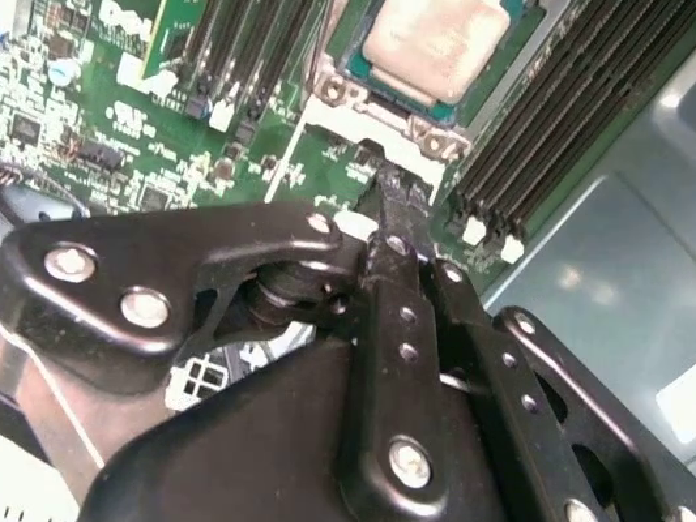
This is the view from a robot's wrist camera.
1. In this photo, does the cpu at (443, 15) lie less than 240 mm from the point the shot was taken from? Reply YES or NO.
YES
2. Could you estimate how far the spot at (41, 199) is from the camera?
~251 mm
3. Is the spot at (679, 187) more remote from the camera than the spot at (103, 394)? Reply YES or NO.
YES
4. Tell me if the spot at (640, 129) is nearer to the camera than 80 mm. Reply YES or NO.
NO
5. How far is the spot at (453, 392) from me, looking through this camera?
~91 mm
